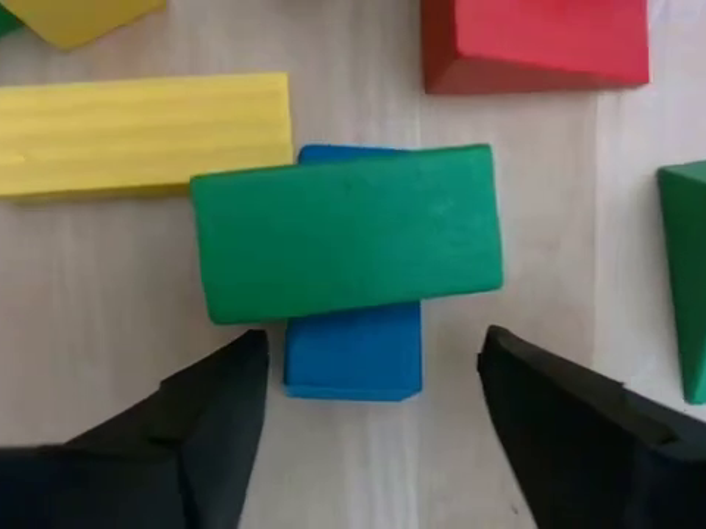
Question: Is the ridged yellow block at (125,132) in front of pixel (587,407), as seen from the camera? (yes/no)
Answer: No.

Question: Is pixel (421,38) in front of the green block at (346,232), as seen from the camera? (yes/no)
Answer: No.

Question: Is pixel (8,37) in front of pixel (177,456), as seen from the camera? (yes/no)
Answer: No.

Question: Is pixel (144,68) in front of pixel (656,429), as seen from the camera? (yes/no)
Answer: No.

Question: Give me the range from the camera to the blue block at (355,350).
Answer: Roughly 10.1 centimeters.

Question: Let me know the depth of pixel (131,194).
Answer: Roughly 11.2 centimeters.

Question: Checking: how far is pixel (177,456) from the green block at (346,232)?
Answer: Roughly 5.1 centimeters.

